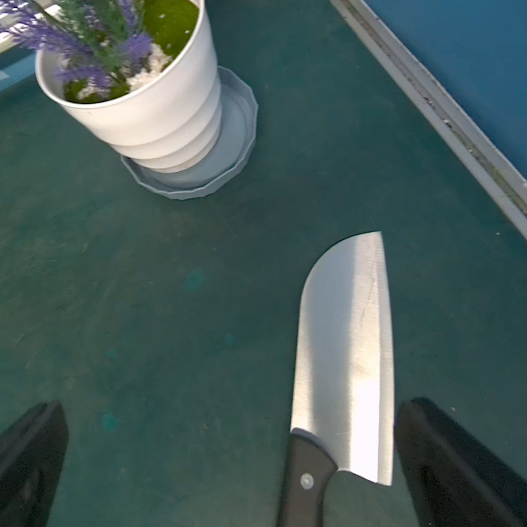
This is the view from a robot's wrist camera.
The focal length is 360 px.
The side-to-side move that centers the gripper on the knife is 8.1 cm to the right.
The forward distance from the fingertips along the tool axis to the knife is 10.4 cm.
